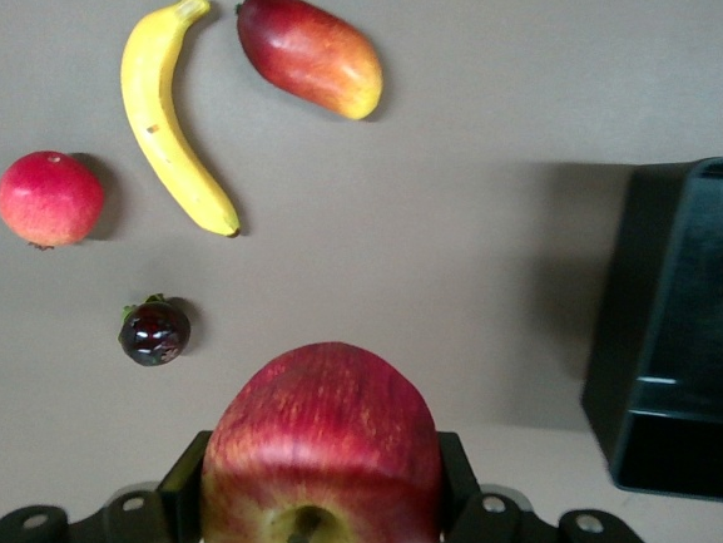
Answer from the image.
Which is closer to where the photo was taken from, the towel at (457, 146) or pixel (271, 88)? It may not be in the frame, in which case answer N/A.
N/A

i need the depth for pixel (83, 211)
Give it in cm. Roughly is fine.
Maybe 41 centimetres.

